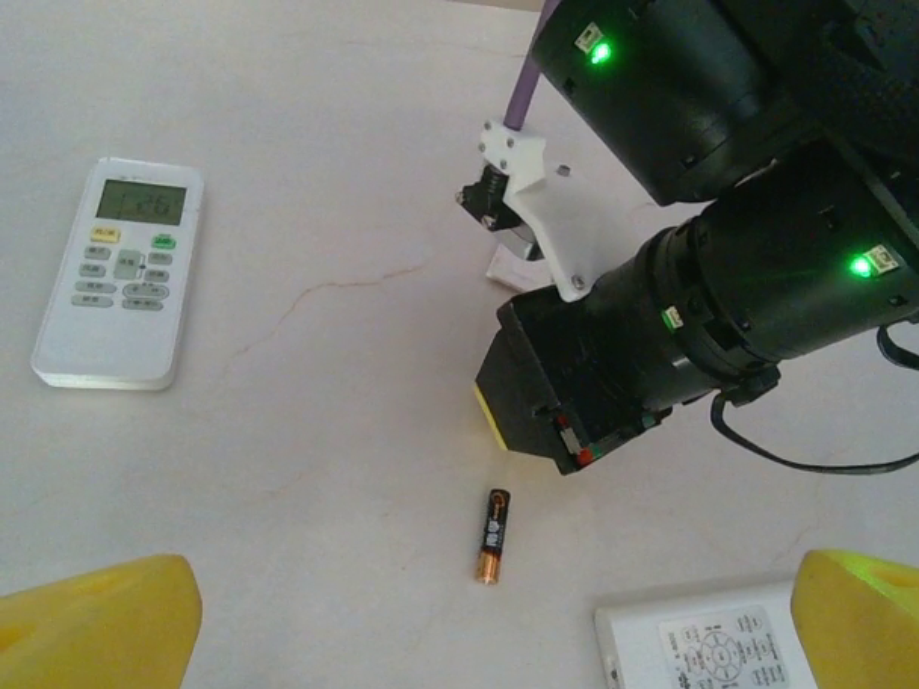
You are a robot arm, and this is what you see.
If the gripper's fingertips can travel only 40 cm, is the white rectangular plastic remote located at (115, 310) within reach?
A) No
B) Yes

B

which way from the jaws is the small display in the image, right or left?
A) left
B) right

A

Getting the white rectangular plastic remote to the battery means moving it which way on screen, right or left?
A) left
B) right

B

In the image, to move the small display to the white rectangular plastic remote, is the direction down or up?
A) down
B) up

A

